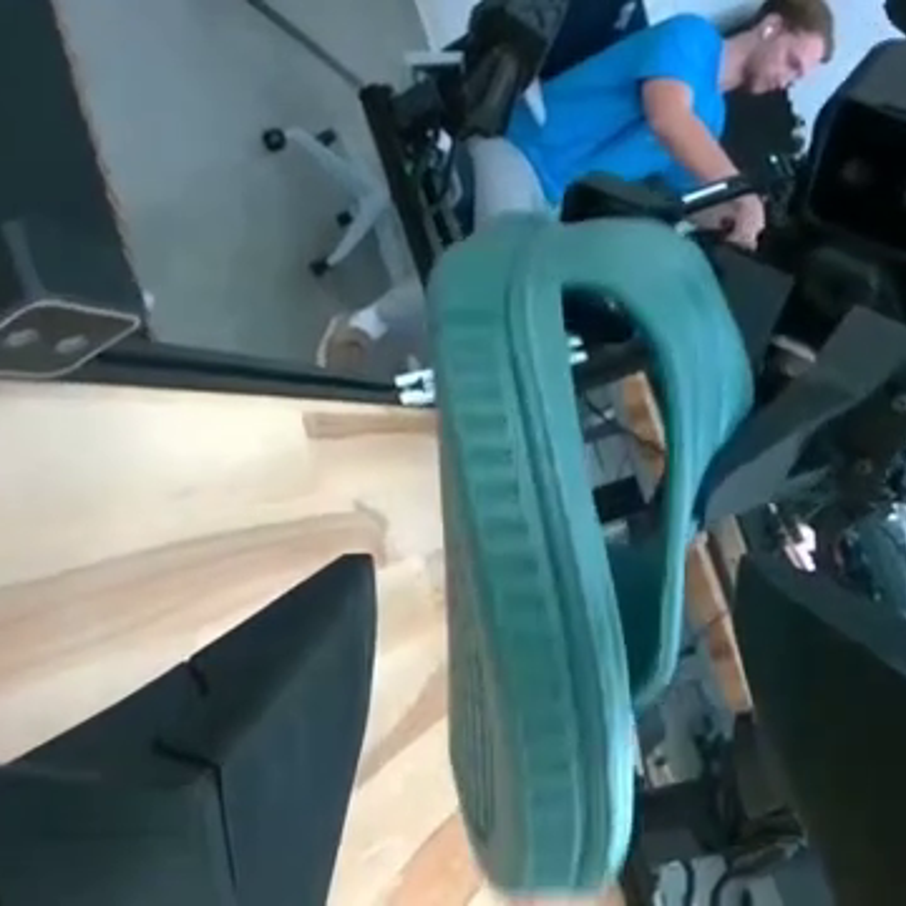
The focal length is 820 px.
jaw alignment to the teal slide located at 562,600: 0.0 cm left / 1.3 cm down
estimated depth of the teal slide located at 562,600: 13.0 cm
